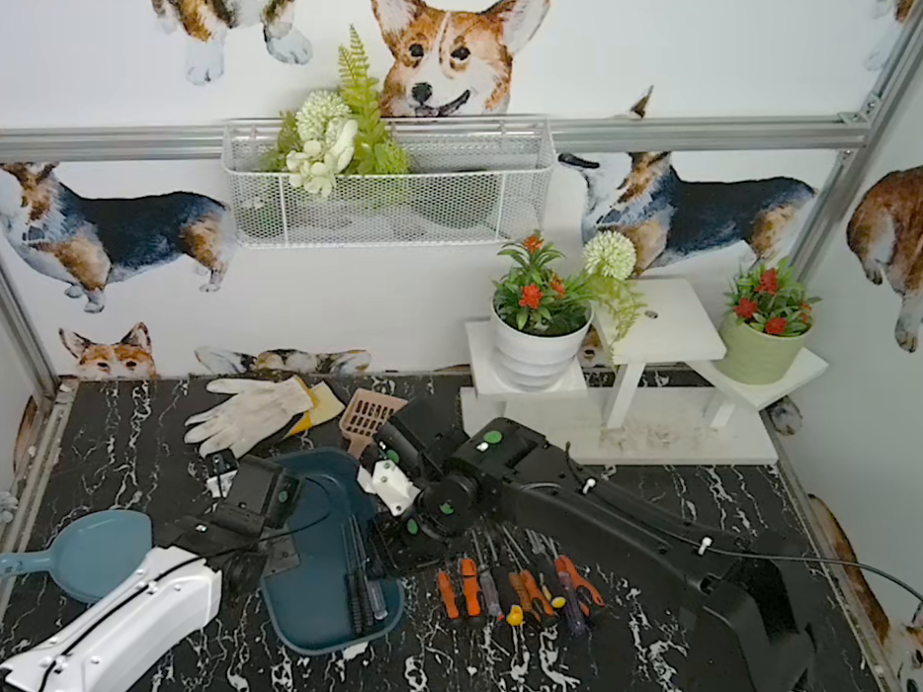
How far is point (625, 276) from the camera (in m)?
0.915
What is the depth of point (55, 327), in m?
1.200
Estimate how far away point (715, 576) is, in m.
0.508
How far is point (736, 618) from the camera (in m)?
0.480
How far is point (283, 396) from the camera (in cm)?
118.5
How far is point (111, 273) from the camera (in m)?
1.118
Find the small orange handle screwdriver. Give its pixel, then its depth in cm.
(533, 586), 96.7 cm
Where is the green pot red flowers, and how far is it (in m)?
(764, 328), 0.939 m
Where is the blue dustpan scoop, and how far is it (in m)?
(80, 556), 1.029 m
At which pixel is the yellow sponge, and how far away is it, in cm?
(325, 402), 119.3 cm
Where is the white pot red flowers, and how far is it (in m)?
(541, 315), 0.889 m
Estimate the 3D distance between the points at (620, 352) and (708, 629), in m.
0.523
